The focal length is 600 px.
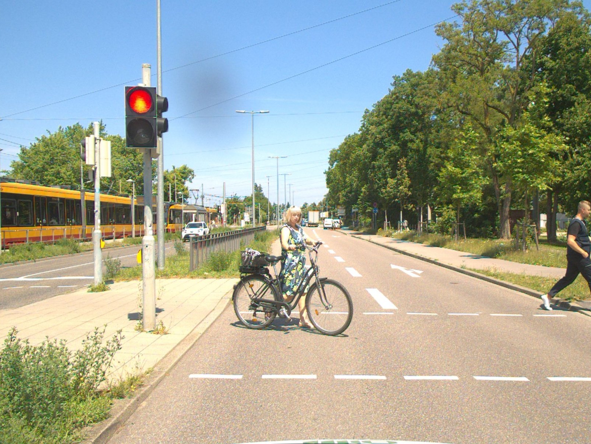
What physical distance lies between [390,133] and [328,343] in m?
56.5

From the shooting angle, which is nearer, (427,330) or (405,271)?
(427,330)

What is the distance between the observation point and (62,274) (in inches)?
739

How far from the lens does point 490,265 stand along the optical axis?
1867 cm

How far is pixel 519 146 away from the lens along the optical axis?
21370 mm

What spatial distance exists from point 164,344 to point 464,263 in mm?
14157

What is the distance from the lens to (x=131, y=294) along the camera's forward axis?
11.5 m

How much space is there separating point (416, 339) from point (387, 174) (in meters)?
51.7

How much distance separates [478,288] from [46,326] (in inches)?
361

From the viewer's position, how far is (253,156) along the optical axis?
137 ft

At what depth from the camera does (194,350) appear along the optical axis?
701 cm

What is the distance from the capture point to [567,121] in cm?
3564

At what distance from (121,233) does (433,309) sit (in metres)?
40.2

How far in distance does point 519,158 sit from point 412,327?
47.4ft

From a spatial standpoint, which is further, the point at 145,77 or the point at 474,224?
the point at 474,224

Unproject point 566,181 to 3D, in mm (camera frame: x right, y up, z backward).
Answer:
(14628, 2057, -31711)

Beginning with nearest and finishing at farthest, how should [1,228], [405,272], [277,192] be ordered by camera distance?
[405,272], [1,228], [277,192]

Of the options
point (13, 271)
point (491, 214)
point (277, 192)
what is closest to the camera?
point (13, 271)

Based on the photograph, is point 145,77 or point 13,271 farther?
point 13,271

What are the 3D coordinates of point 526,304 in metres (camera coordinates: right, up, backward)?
(4.26, -1.45, -10.81)

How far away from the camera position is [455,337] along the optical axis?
777 cm

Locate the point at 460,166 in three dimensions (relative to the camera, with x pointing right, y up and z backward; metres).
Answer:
(8.67, 2.76, -31.05)

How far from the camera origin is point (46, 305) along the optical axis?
10750 millimetres
